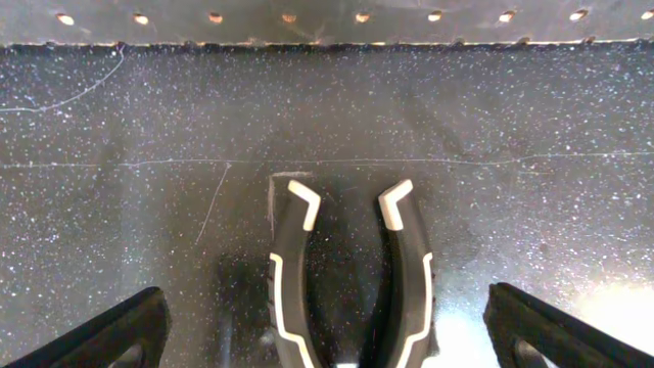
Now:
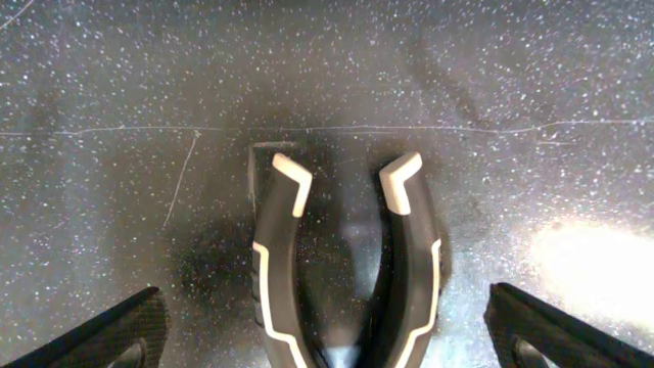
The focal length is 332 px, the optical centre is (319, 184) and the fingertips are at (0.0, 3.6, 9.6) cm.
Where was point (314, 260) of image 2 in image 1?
[323, 274]
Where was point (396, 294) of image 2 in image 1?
[395, 306]
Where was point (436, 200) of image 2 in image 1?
[430, 223]
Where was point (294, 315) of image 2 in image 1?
[304, 318]
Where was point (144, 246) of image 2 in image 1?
[179, 258]
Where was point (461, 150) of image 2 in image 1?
[449, 179]
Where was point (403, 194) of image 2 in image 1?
[396, 212]
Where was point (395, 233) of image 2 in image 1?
[393, 250]
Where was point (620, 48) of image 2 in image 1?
[583, 94]
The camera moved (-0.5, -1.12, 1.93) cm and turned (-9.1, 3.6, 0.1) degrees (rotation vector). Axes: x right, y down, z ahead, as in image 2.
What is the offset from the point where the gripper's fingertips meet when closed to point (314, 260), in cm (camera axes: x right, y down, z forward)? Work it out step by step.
Match in image 1: (323, 274)
Lens distortion: small
Without the rotation = (323, 274) rotated by (9.1, -3.6, -0.1) degrees = (302, 219)
Parallax in y = 219 - 260 = -41 px
Pixels from centre = 219 - 184 = 35 px
Depth = (focal length * move down - pixels from centre * move ahead) / parallax = (332 * (-1.12) - 35 * 1.93) / (-41) = (-371.84 - 67.55) / (-41) = -439.39 / (-41) = 10.7 cm
Right of the camera = (x - centre x) * depth / focal length = (314 - 319) * 10.7 / 332 = -0.2 cm
Down from the camera = (y - centre y) * depth / focal length = (260 - 184) * 10.7 / 332 = 2.4 cm
Offset = (right, down, depth) - fingertips = (-0.2, 2.4, 10.7) - (0.0, 3.6, 9.6) = (-0.2, -1.2, 1.1) cm
If I closed now, would that point be between the fingertips? maybe
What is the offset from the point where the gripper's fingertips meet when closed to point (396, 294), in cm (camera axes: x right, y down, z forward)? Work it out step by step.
Match in image 1: (395, 306)
Lens distortion: small
Without the rotation = (395, 306) rotated by (9.1, -3.6, -0.1) degrees = (371, 248)
Parallax in y = 248 - 294 = -46 px
Pixels from centre = 248 - 184 = 64 px
Depth = (focal length * move down - pixels from centre * move ahead) / parallax = (332 * (-1.12) - 64 * 1.93) / (-46) = (-371.84 - 123.52) / (-46) = -495.36 / (-46) = 10.8 cm
Right of the camera = (x - centre x) * depth / focal length = (396 - 319) * 10.8 / 332 = 2.5 cm
Down from the camera = (y - centre y) * depth / focal length = (294 - 184) * 10.8 / 332 = 3.6 cm
Offset = (right, down, depth) - fingertips = (2.5, 3.6, 10.8) - (0.0, 3.6, 9.6) = (2.5, 0.0, 1.2) cm
If I closed now, would that point be between the fingertips? maybe
